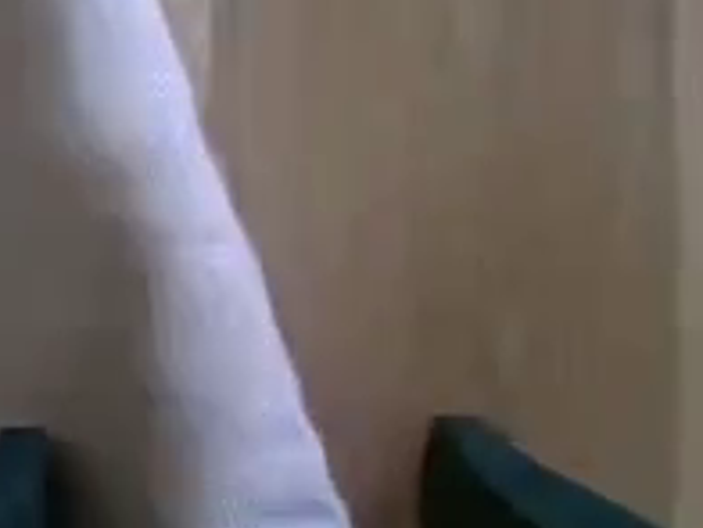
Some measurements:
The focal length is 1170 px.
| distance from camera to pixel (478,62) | 0.12 m |
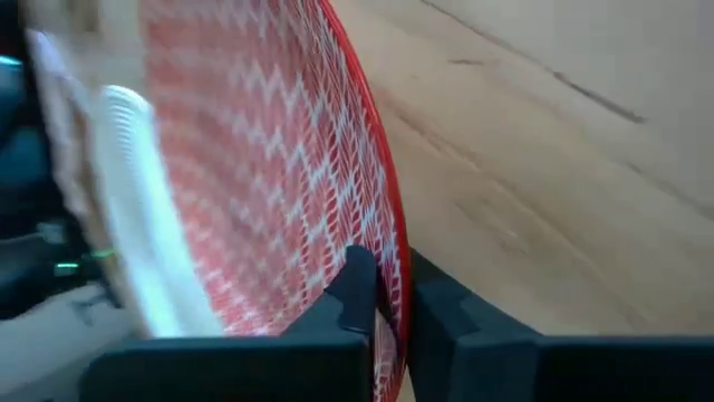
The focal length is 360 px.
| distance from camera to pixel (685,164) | 0.08 m |
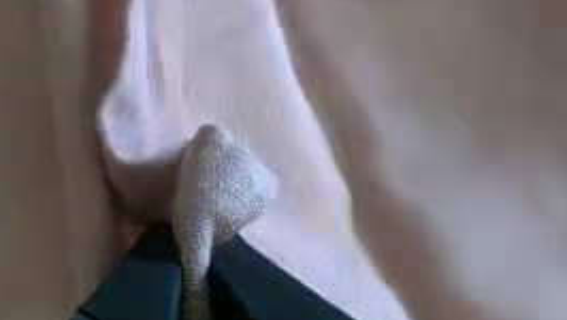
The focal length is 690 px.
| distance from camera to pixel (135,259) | 0.09 m |
